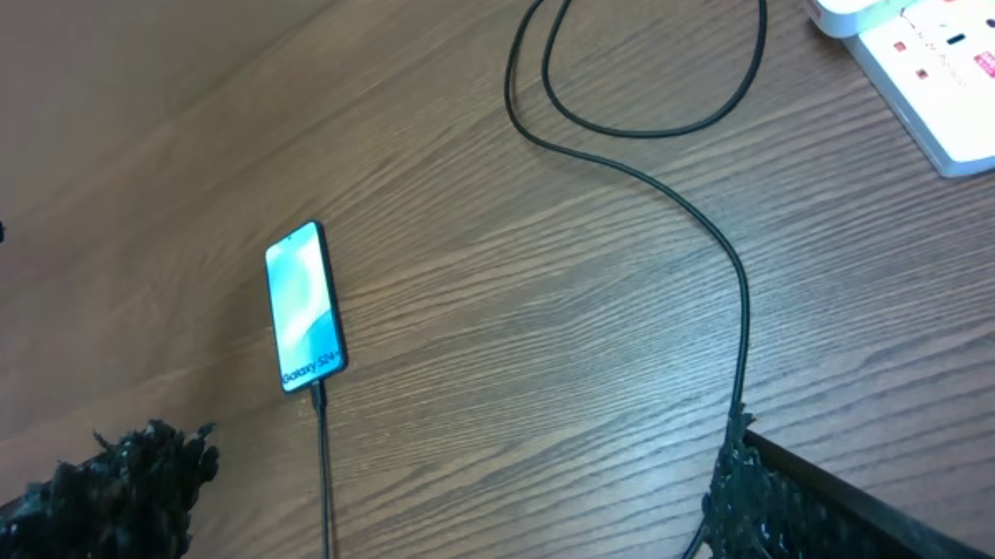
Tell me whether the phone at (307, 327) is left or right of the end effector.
Left

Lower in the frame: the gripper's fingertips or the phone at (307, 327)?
The gripper's fingertips

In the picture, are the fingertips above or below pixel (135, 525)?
Above

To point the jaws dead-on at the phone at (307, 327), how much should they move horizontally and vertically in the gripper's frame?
Left 5.7 inches and down 7.8 inches

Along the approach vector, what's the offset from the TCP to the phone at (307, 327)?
14.1 inches

